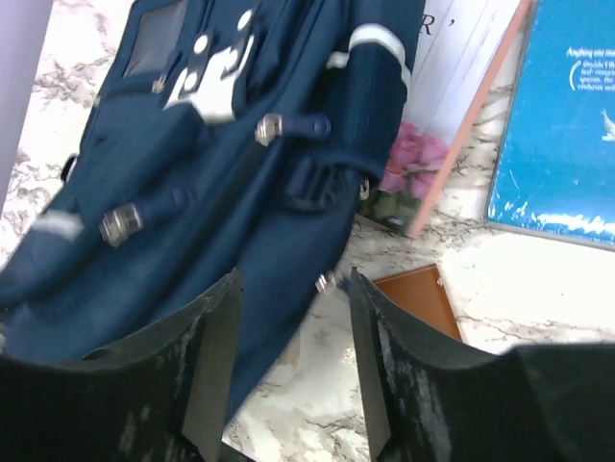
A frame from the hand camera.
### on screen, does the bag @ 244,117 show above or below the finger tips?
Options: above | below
above

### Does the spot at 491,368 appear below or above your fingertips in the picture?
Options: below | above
below

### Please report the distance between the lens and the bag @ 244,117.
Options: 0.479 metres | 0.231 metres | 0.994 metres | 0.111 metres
0.231 metres

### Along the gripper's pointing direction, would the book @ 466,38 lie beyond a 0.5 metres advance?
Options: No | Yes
No

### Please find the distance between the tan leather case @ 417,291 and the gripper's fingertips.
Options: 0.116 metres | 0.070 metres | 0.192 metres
0.192 metres

